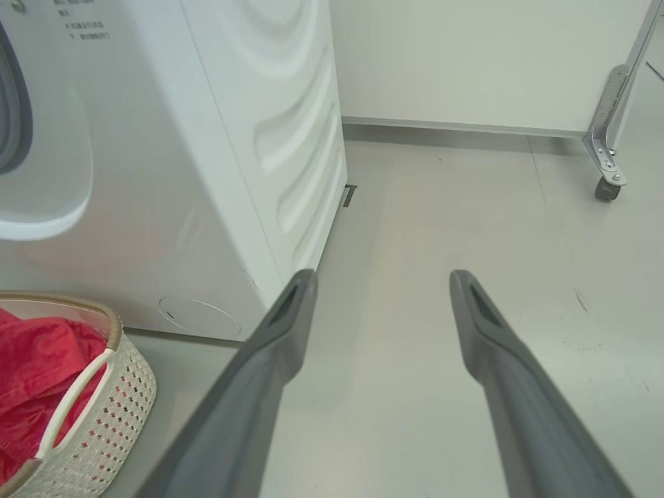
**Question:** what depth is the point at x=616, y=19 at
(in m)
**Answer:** The point at x=616, y=19 appears at a camera distance of 0.563 meters.

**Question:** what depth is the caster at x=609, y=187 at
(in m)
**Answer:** The caster at x=609, y=187 appears at a camera distance of 0.645 meters.

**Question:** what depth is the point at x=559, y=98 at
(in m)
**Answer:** The point at x=559, y=98 appears at a camera distance of 0.701 meters.

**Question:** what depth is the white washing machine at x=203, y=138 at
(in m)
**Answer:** The white washing machine at x=203, y=138 appears at a camera distance of 0.276 meters.

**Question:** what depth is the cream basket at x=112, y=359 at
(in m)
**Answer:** The cream basket at x=112, y=359 appears at a camera distance of 0.386 meters.

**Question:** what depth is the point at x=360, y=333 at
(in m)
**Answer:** The point at x=360, y=333 appears at a camera distance of 0.528 meters.

